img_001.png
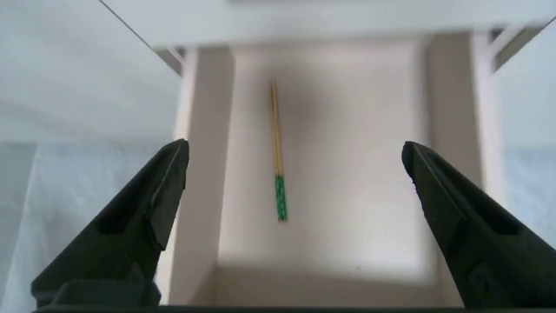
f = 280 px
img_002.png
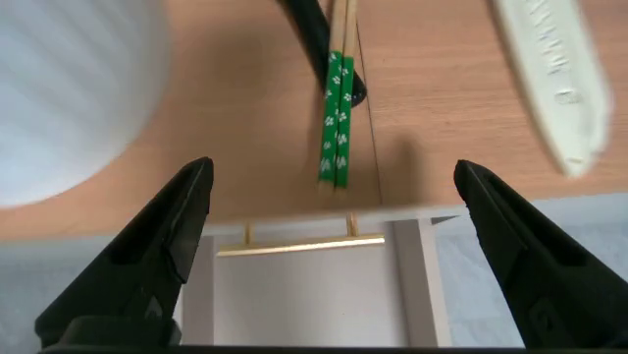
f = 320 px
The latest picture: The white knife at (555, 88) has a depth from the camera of 19 centimeters.
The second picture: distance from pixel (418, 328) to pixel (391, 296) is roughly 7 centimeters
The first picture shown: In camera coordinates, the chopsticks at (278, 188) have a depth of 47 centimeters.
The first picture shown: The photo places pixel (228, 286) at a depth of 44 centimeters.
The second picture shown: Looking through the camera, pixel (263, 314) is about 54 centimeters away.
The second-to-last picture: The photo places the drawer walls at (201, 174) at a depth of 39 centimeters.
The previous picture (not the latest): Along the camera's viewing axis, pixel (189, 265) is 36 centimeters out.
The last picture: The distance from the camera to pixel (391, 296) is 55 centimeters.
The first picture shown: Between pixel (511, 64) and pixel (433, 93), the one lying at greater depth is pixel (433, 93).
